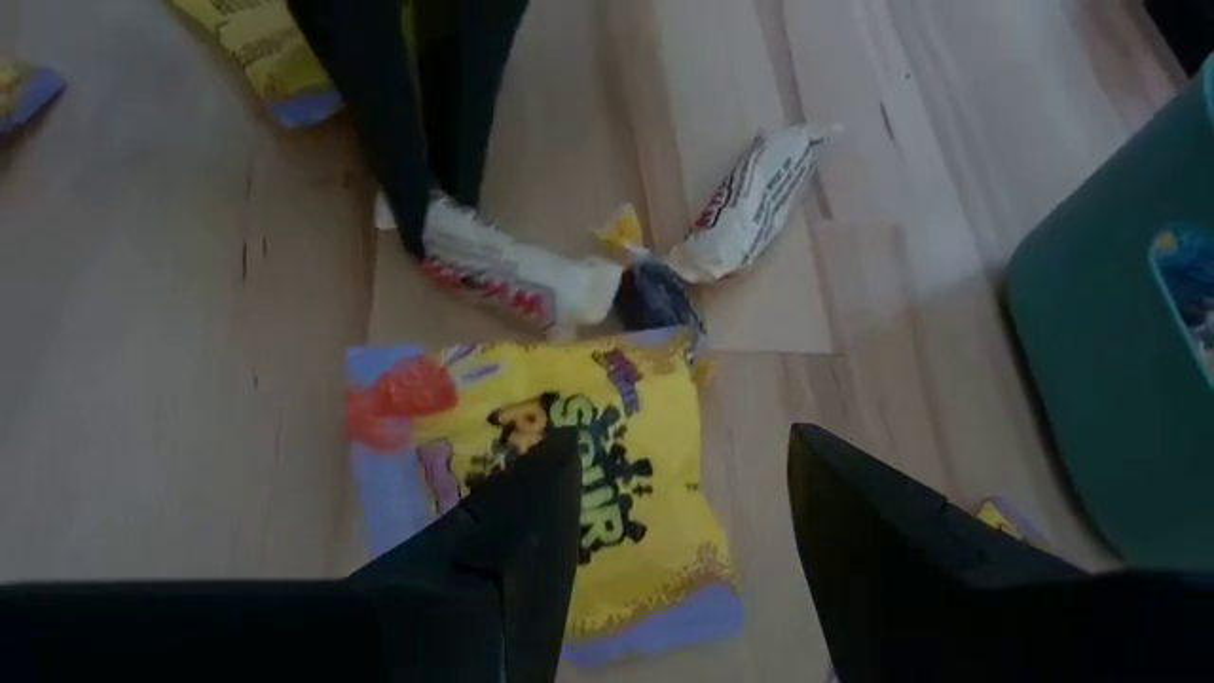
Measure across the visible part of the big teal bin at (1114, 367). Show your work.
True span ≈ 5.0 cm
Edge pixels: (1011, 313), (1177, 313)
Span in pixels = 1177 − 1011 = 166 px
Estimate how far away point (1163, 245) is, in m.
0.16
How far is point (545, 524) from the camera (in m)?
0.08
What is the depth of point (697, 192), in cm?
20.1
